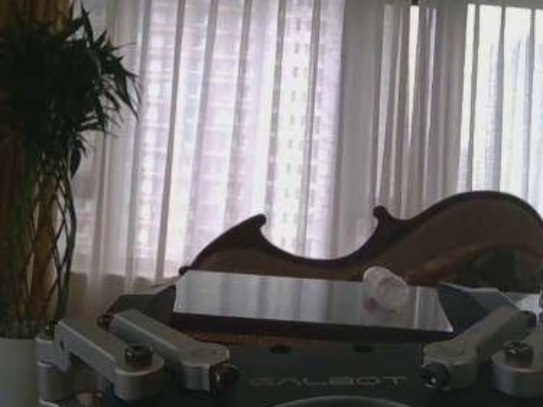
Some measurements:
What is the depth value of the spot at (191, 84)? Looks like 317.0 centimeters.
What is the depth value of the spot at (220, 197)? Looks like 318.9 centimeters.
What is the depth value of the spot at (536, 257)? Looks like 232.8 centimeters.
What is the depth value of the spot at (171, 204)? Looks like 318.6 centimeters.
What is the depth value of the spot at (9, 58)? Looks like 231.7 centimeters.
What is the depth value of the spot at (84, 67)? Looks like 229.9 centimeters.
